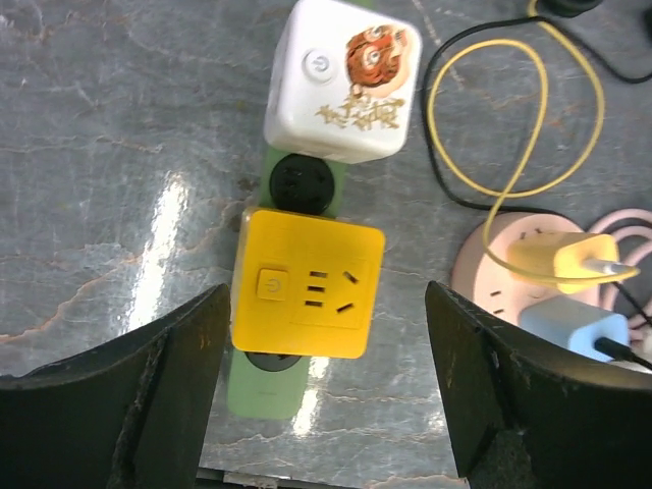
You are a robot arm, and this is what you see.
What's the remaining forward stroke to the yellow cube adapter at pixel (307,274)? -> 1.6 centimetres
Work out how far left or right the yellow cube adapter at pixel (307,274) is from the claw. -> 0.9 centimetres left
